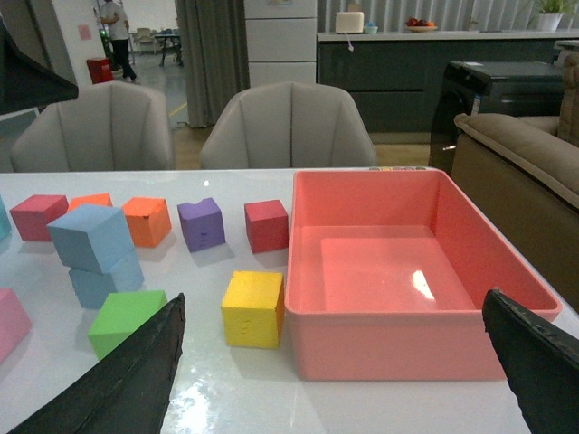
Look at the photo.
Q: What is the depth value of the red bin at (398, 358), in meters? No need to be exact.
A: Approximately 0.35 m.
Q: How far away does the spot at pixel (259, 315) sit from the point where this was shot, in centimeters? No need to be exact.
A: Approximately 38 cm.
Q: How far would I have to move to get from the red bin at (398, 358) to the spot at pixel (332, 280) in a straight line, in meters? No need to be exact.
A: Approximately 0.18 m.
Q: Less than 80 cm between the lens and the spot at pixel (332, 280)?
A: Yes.
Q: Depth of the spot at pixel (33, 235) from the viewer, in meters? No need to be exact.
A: Approximately 0.61 m.
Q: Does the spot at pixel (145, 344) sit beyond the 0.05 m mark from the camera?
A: Yes.
